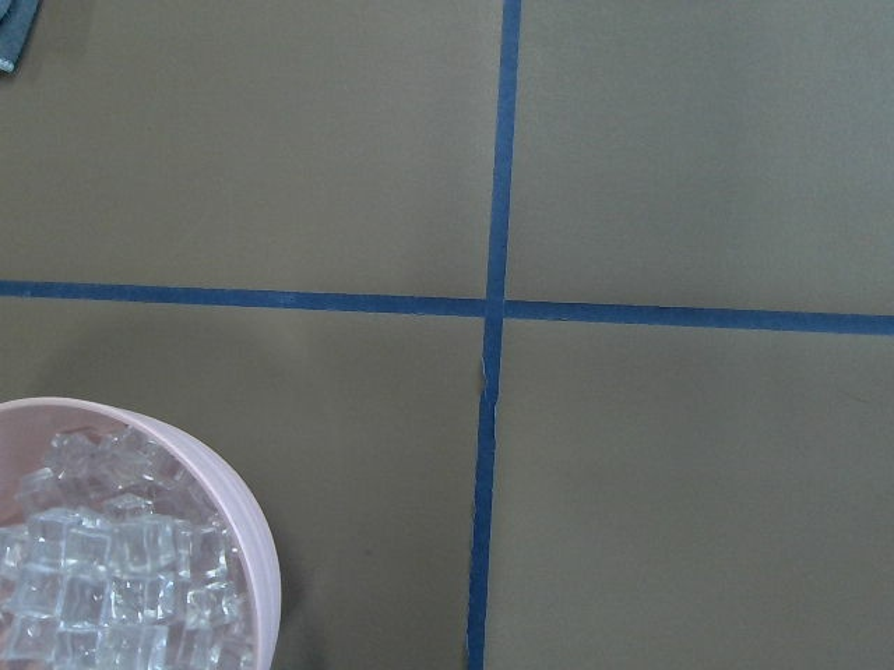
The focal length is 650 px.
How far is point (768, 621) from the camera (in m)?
0.329
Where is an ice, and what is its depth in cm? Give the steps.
Location: (85, 589)
Opposite edges: (81, 627), (87, 574)
Span in pixels = √((87 - 81)² + (627 - 574)²) = 53 px
Real span ≈ 2.6 cm
Depth = focal length × real span / span in pixels = 650 × 2.6 / 53 = 31.9 cm
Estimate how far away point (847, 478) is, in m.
0.327
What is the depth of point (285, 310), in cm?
37.6
